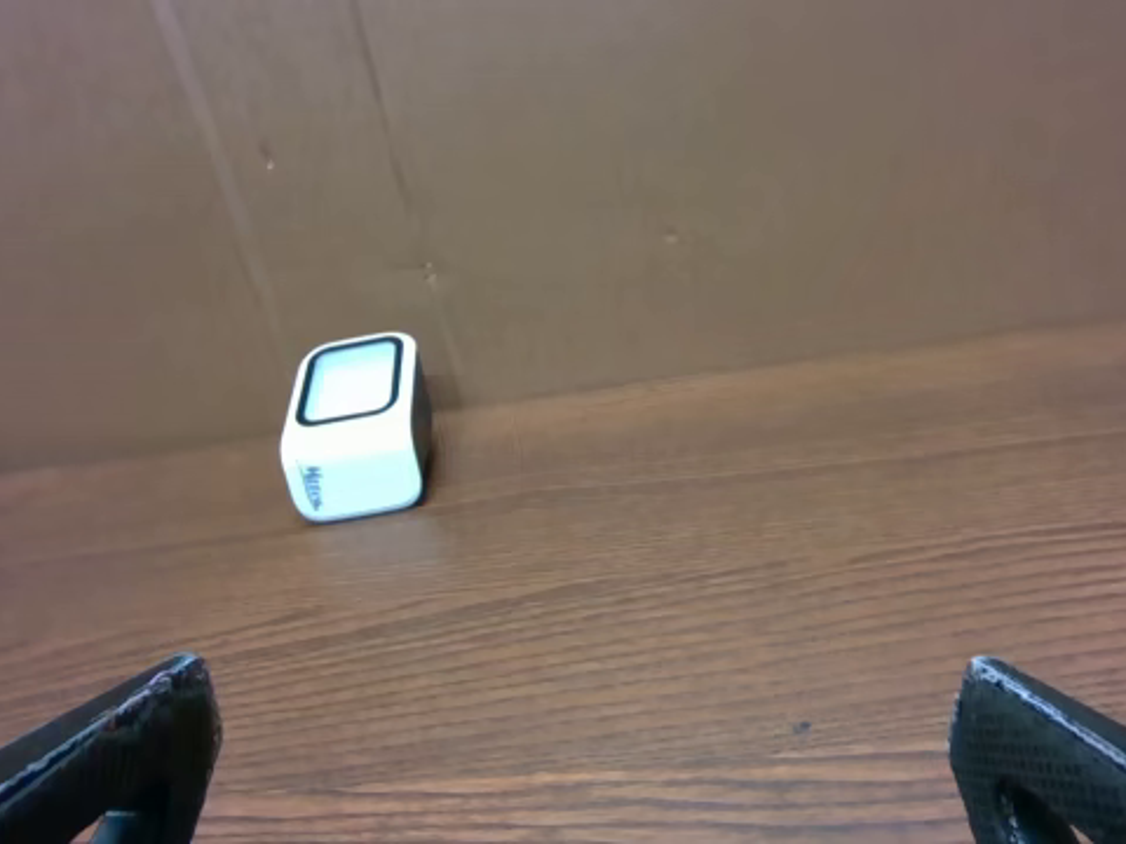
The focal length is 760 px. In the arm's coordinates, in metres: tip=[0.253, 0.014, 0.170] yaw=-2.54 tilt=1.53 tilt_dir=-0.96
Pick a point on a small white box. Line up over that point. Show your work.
Small white box: pixel (355, 444)
Going straight down, the gripper lands: below the picture
Offset right in the picture: about -0.174 m
Offset up in the picture: about 0.362 m
Picture right, in the arm's axes = (cos(yaw), sin(yaw)) = (cos(-2.54), sin(-2.54)) = (-0.824, -0.566)
Picture up, in the arm's axes = (-sin(yaw), cos(yaw)) = (0.566, -0.824)
Move = offset right * picture right + offset up * picture up = -0.174 * (-0.824, -0.566) + 0.362 * (0.566, -0.824) = (0.348, -0.200) m
Goal = tip + move = (0.253, 0.014) + (0.348, -0.200) = (0.601, -0.186) m
Distance to move = sqrt(0.348^2 + (-0.200)^2) = 0.401 m
Already lined up (within 0.02 m)? 0.401 >= 0.02, so no
